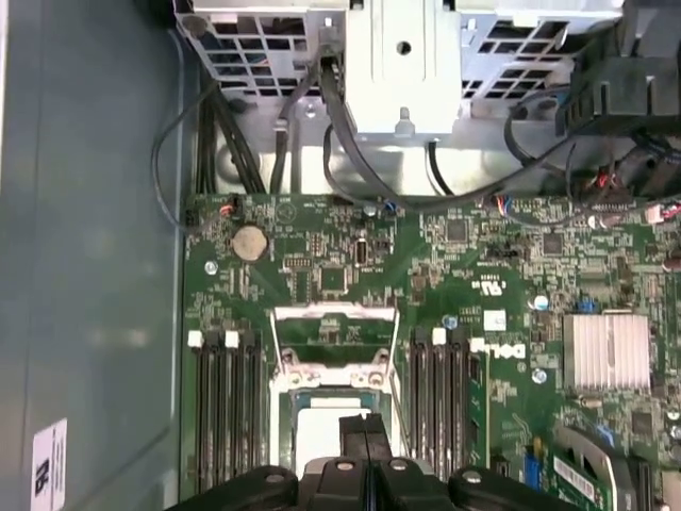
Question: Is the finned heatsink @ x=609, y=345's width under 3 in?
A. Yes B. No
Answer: A.

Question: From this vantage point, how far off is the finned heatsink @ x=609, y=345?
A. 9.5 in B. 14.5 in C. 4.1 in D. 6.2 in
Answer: A.

